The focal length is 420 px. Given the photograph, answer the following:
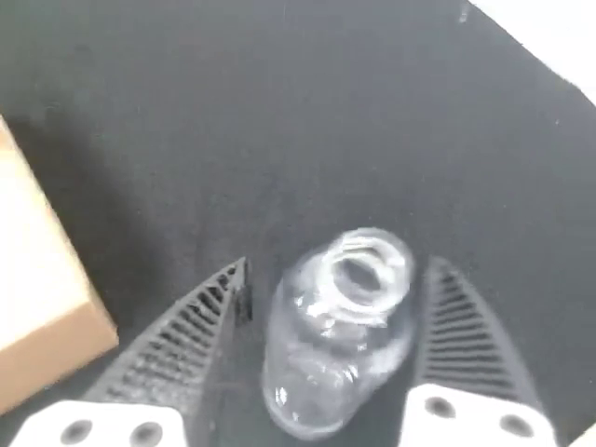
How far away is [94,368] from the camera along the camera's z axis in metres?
0.175

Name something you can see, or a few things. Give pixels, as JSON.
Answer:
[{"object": "clear topless bottle", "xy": [340, 345]}]

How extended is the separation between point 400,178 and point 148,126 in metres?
0.150

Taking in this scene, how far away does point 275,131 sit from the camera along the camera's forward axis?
0.254 metres

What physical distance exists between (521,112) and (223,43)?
0.687 feet

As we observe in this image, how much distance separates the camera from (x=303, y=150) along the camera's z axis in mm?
249

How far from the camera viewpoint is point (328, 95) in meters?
0.276

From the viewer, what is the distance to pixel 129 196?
21.8 centimetres

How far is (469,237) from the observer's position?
234mm

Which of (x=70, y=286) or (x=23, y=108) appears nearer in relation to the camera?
(x=70, y=286)

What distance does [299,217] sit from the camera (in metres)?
0.225

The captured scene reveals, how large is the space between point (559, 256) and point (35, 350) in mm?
252

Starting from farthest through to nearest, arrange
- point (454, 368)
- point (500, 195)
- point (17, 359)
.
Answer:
point (500, 195) > point (17, 359) > point (454, 368)

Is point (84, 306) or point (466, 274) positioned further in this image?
point (466, 274)

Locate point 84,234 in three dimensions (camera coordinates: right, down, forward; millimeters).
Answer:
(-101, 8, 205)

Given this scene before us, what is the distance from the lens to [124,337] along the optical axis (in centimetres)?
18.3

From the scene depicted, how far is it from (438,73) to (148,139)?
20.4 centimetres

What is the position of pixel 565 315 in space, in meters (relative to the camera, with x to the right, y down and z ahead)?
(0.140, 0.050, 0.217)
